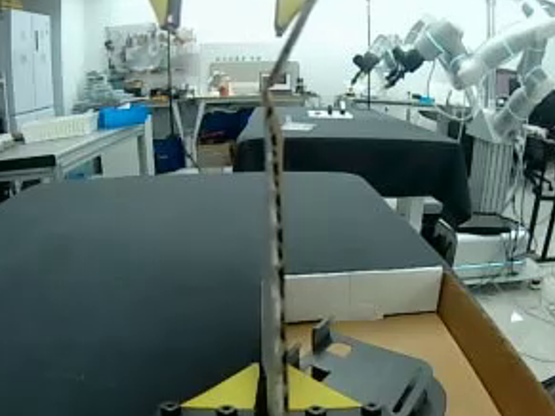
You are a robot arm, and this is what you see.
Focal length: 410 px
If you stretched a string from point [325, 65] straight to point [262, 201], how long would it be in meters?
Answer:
4.21 m.
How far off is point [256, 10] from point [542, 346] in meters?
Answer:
4.30 m.
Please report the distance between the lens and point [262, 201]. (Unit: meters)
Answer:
0.61 m.
